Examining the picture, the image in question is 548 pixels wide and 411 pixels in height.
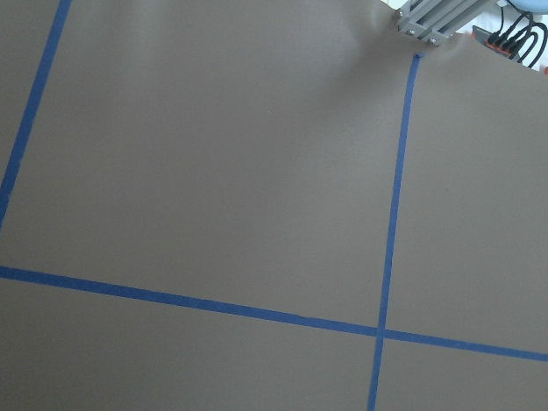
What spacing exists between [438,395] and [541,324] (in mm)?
184

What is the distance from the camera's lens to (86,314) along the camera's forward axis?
1.217 ft

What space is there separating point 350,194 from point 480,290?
0.700 feet

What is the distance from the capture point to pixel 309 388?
0.426 metres

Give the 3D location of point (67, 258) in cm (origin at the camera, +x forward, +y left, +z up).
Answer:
(37.2, 18.8, -4.8)

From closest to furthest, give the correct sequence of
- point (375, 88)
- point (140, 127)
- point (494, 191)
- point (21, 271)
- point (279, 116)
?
point (21, 271), point (140, 127), point (279, 116), point (375, 88), point (494, 191)

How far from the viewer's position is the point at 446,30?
0.502m

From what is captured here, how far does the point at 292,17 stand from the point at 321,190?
8.05 inches

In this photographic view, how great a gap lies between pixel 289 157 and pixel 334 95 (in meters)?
0.097

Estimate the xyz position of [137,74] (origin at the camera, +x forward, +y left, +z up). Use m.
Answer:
(0.412, 0.138, 0.132)

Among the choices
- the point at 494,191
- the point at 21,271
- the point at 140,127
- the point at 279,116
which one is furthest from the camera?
the point at 494,191

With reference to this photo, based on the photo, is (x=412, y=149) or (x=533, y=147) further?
(x=533, y=147)

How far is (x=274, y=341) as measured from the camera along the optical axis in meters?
0.422

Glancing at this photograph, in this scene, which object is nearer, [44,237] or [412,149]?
[44,237]

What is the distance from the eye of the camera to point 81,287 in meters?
0.373

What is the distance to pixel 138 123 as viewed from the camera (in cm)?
40.7

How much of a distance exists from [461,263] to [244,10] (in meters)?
0.398

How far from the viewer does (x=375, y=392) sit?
44.9cm

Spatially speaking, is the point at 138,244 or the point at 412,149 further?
the point at 412,149

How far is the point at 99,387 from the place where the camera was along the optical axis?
0.367 metres

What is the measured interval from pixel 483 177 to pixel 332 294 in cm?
26.4

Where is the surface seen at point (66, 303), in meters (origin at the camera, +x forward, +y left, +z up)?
(0.367, 0.187, -0.088)

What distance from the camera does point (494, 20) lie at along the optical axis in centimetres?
67.2
